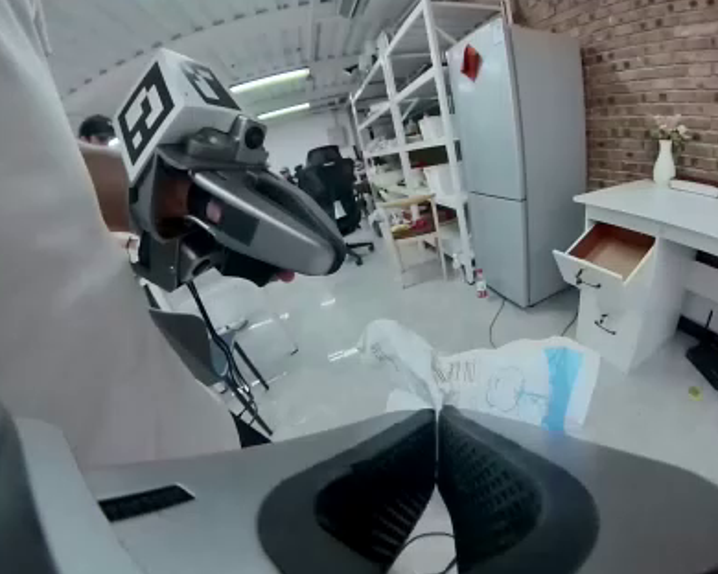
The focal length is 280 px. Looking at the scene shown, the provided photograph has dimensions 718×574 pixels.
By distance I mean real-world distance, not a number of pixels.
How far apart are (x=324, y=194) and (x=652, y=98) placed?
2.611 metres

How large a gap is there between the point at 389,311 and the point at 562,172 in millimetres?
1465

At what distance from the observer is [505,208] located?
1.336 meters

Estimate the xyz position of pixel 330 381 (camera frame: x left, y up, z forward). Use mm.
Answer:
(174, -540, 1601)

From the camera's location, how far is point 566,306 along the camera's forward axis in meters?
1.416

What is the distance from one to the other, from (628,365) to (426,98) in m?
2.377

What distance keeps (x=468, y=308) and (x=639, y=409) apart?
3.836 ft

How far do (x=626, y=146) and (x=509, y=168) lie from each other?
71.0 centimetres

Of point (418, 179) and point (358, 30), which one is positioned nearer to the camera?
point (418, 179)

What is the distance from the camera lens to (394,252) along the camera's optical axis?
212.2 centimetres

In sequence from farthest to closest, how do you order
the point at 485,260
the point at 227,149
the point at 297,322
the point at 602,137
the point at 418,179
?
the point at 418,179 > the point at 297,322 > the point at 485,260 > the point at 602,137 > the point at 227,149

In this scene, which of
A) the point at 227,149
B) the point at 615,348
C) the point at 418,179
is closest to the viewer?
the point at 227,149

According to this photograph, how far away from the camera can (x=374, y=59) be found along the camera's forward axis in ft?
8.720

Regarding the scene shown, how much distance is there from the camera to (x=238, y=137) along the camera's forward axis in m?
0.194

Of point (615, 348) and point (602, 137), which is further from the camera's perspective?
point (602, 137)

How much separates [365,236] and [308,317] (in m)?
1.678

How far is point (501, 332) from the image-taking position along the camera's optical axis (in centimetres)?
146.6

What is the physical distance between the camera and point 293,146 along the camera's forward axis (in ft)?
17.099

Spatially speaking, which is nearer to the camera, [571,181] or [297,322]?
[571,181]

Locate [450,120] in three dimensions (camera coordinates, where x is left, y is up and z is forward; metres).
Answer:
(-0.521, 1.040, 1.481)

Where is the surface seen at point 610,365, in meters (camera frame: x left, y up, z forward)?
(-1.167, -0.411, 0.962)

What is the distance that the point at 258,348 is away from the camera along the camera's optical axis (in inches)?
83.15

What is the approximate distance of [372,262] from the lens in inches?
113.62
